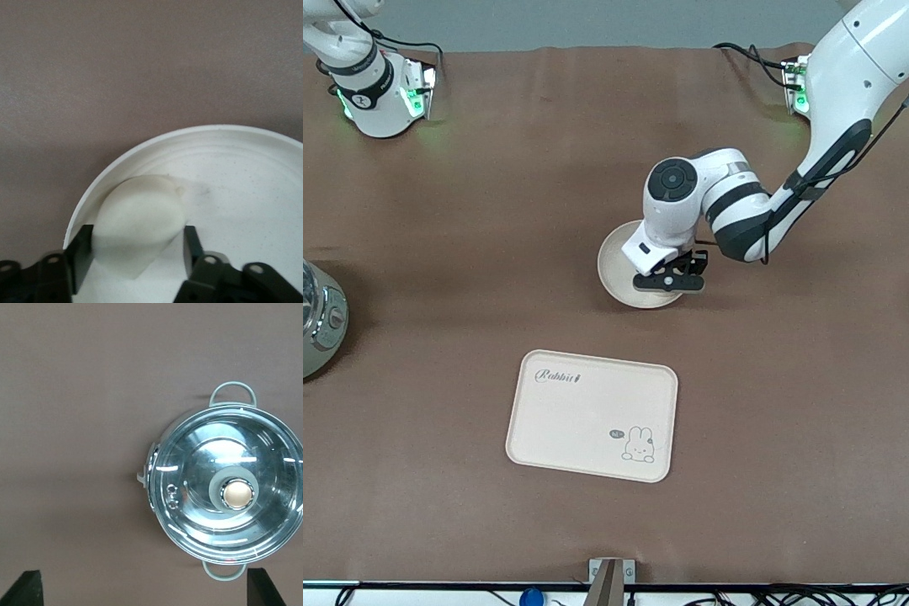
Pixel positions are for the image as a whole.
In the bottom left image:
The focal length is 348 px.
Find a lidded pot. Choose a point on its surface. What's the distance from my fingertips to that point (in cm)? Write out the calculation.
Where the fingertips would meet: pixel (145, 574), depth ≈ 16.4 cm
Lidded pot: pixel (230, 492), depth ≈ 46.7 cm
Forward = object depth − fingertip depth = 46.7 − 16.4 = 30.3 cm
Right of the fingertips ≈ 9.4 cm
Down from the fingertips ≈ -0.1 cm
Straight-line distance = √(forward² + right² + down²) = √(30.3² + 9.4² + (-0.1)²) = 31.7 cm
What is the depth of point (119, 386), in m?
0.633
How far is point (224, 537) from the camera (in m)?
0.572
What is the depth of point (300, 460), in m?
0.522
